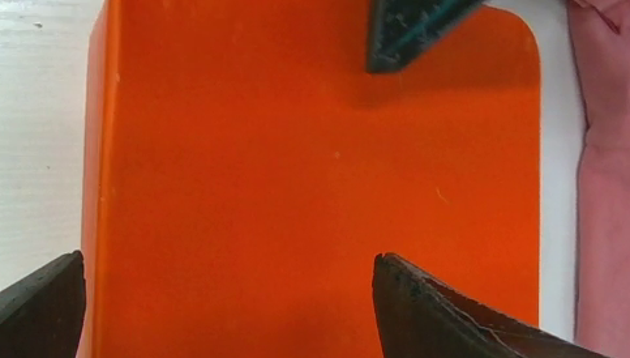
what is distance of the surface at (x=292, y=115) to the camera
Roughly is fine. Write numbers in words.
Twenty centimetres

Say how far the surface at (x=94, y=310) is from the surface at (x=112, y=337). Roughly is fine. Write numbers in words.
One centimetre

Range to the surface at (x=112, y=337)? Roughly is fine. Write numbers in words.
Seventeen centimetres

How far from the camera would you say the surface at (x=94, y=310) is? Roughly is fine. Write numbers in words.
Seventeen centimetres

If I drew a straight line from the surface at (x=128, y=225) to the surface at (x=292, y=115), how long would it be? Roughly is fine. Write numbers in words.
Seven centimetres

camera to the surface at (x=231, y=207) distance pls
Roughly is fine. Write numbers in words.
Nineteen centimetres

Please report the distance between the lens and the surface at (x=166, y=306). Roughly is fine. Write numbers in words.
Eighteen centimetres

